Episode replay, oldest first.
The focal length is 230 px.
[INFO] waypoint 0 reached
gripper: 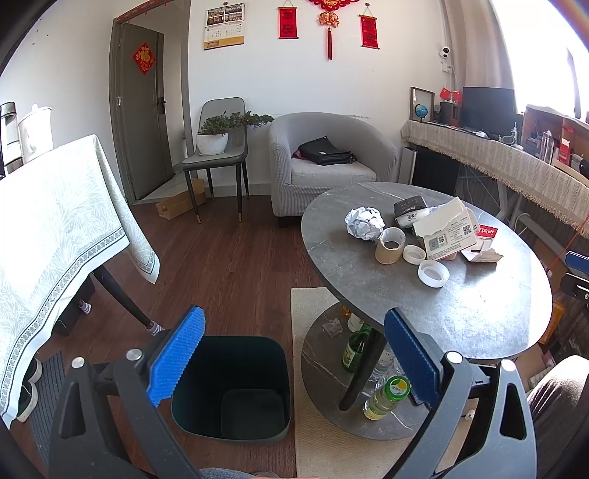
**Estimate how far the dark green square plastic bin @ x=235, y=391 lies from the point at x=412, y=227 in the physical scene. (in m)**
0.634m

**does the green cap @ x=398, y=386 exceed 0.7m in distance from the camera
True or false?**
false

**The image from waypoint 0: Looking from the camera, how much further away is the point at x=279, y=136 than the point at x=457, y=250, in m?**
0.846m

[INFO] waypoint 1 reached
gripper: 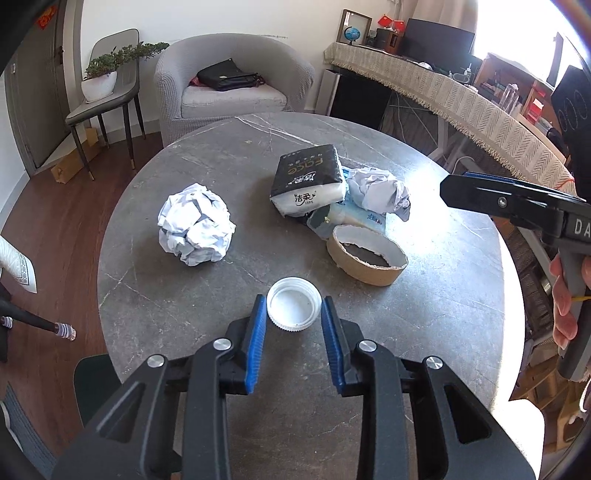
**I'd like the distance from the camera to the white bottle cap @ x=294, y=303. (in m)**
0.130m

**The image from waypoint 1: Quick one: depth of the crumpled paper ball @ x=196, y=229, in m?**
0.120m

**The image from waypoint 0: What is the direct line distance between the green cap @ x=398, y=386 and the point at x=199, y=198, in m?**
1.776m

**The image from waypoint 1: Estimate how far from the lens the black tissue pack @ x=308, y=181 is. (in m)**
0.153m

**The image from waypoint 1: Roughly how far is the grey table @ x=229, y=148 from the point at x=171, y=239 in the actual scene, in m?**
0.161m

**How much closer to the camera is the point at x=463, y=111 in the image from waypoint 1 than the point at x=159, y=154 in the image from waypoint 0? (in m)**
1.624m

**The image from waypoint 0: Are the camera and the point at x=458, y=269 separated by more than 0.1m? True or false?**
true

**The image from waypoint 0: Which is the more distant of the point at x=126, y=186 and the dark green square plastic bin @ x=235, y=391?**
the point at x=126, y=186

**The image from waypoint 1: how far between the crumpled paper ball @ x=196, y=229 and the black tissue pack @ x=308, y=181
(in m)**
0.081m

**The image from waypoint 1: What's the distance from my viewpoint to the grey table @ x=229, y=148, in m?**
0.238m

